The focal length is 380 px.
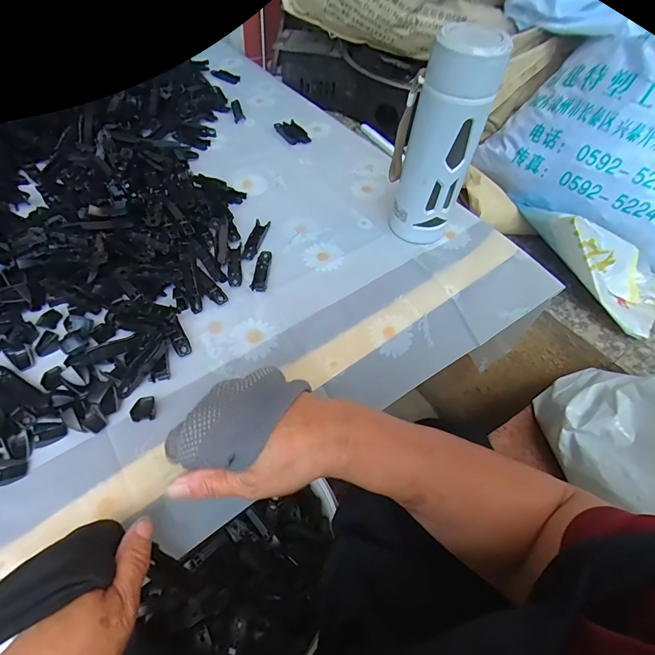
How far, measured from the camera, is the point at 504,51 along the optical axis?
31.9cm

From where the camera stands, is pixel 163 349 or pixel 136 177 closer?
pixel 163 349

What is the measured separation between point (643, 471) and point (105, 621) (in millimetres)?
452

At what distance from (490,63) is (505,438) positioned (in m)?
0.42

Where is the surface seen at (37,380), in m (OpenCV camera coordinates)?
(-0.261, 0.048, 0.343)

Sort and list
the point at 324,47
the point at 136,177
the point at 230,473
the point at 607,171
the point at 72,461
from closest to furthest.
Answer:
1. the point at 230,473
2. the point at 72,461
3. the point at 136,177
4. the point at 607,171
5. the point at 324,47

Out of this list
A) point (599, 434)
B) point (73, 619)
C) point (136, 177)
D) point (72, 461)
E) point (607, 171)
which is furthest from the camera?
point (607, 171)

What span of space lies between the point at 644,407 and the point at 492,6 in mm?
676

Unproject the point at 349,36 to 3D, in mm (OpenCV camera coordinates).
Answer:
(40, -523, 685)

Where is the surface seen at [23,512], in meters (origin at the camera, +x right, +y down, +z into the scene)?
(-0.232, 0.141, 0.290)

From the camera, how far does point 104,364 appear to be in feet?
1.19

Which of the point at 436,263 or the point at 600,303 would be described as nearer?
the point at 436,263

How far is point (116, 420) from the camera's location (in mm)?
331

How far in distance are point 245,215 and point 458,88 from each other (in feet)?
0.91

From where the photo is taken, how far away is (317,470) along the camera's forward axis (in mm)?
253

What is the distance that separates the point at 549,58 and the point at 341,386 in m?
0.69

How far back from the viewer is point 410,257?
45.6 cm

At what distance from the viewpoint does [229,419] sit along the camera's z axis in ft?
0.83

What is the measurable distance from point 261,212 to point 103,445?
1.049 ft

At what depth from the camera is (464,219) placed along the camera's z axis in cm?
50.4

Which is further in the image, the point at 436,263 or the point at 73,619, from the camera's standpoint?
the point at 436,263

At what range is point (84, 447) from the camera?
0.32 meters

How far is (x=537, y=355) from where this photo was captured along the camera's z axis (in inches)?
23.65
